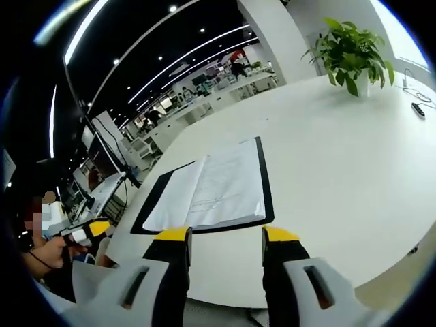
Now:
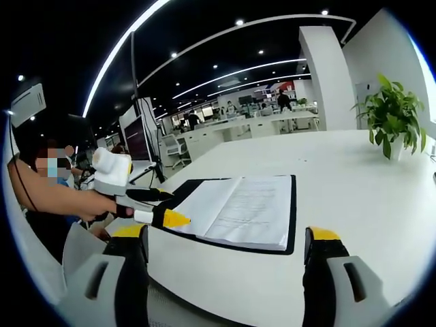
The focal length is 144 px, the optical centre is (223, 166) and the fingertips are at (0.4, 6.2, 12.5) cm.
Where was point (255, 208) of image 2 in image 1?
[225, 183]
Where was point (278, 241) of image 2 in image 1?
[253, 210]
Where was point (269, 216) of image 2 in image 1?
[239, 186]
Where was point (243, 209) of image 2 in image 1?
[213, 187]
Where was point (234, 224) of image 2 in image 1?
[208, 206]
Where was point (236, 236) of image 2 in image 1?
[212, 218]
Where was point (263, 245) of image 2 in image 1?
[239, 219]
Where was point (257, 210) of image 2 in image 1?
[227, 184]
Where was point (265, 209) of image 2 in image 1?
[234, 180]
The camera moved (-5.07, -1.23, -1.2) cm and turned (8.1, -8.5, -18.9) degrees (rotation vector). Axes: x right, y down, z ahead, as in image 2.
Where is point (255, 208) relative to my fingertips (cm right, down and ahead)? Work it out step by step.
Match in image 1: (225, 183)
Lens distortion: too large to triangulate
Estimated depth ≈ 35.7 cm
Right of the camera ≈ 8.3 cm
Down from the camera ≈ 11.0 cm
Offset = (right, down, depth) − fingertips = (8.3, 11.0, 35.7) − (0.4, 6.2, 12.5) = (7.9, 4.8, 23.2) cm
Between the fingers? no
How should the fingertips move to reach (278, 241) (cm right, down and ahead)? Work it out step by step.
Match in image 1: (253, 210)
Lens distortion: too large to triangulate
Estimated depth ≈ 23.5 cm
Right of the camera ≈ 10.4 cm
Down from the camera ≈ 14.3 cm
Offset = (right, down, depth) − fingertips = (10.4, 14.3, 23.5) − (0.4, 6.2, 12.5) = (10.0, 8.1, 11.0) cm
Between the fingers? no
